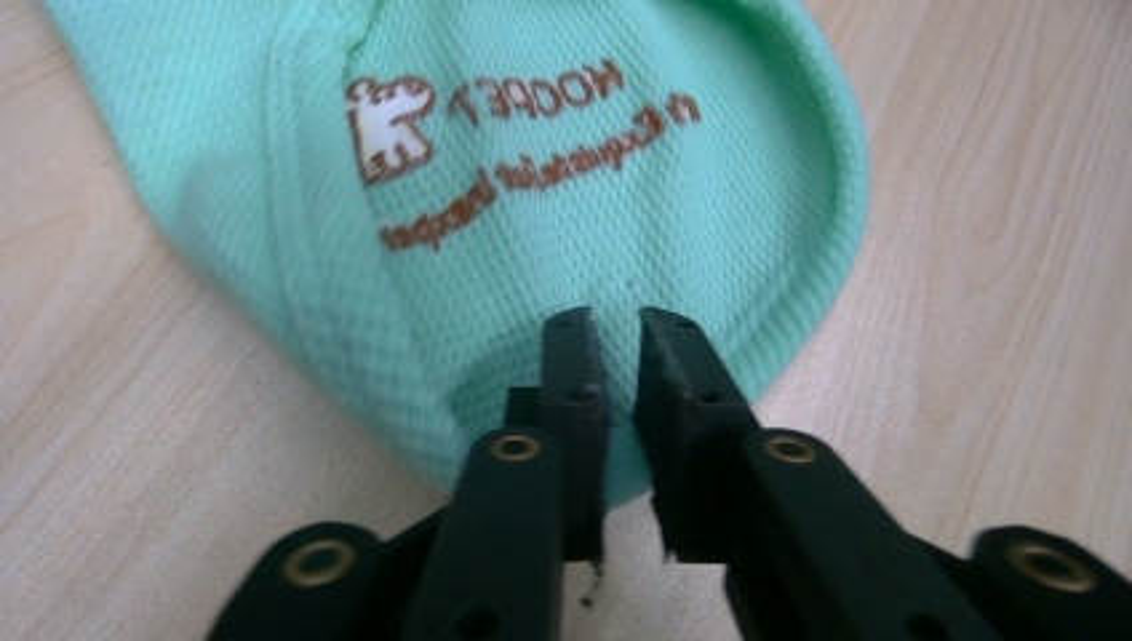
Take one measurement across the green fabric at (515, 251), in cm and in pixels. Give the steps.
Real size ≈ 12.4 cm
Edges: (182, 251), (853, 251)
Size in the image = 853 - 182 = 671 px
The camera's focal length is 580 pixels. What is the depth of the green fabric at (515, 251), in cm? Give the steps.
Depth = focal length · real size / size in the image = 580 · 12.4 / 671 = 10.7 cm
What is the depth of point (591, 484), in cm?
7.4
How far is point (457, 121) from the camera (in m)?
0.107
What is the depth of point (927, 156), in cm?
14.8
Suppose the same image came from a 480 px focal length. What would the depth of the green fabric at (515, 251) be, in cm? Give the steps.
Depth = focal length · real size / size in the image = 480 · 12.4 / 671 = 8.9 cm
